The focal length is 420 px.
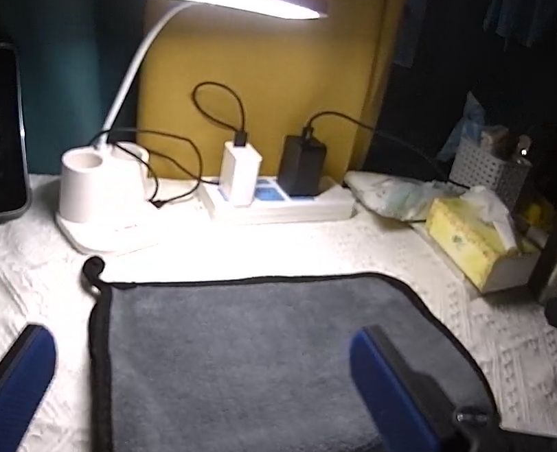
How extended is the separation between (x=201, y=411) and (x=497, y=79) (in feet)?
6.891

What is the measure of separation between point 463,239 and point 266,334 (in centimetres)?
26.3

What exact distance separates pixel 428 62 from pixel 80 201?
2.277 meters

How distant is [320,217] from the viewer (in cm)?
52.8

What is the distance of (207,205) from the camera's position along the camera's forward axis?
1.581 ft

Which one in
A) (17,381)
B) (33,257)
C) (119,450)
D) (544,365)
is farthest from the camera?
(544,365)

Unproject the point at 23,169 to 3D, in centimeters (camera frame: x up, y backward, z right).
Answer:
(5.8, -36.8, -25.7)

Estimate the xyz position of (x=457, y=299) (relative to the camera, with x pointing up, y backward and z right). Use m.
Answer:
(-0.082, -0.445, 0.206)

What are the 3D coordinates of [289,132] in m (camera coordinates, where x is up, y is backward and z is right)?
(0.116, -0.518, 0.015)

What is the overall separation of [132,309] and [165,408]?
0.325 feet

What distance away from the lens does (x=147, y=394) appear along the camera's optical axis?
244mm

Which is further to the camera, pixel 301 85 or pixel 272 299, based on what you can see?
pixel 301 85

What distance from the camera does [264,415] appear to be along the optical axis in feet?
0.841

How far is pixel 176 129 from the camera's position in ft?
1.586

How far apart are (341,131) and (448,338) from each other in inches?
11.84

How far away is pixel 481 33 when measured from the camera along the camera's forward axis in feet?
5.972

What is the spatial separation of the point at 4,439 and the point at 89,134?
436mm

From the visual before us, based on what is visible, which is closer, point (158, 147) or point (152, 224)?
point (152, 224)

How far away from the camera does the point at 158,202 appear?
0.468 m

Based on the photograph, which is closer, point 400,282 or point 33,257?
point 33,257

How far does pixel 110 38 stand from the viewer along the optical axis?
39.9cm

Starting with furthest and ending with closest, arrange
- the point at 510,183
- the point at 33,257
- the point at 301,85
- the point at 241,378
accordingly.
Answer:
the point at 510,183 → the point at 301,85 → the point at 33,257 → the point at 241,378

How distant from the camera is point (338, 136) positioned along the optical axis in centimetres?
55.0
